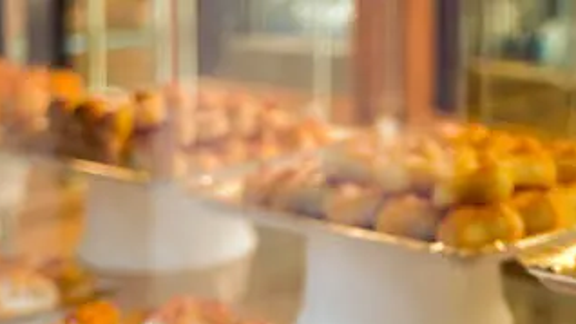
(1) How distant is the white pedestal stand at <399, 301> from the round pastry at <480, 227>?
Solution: 13 centimetres
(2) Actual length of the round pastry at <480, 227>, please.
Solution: 5 centimetres
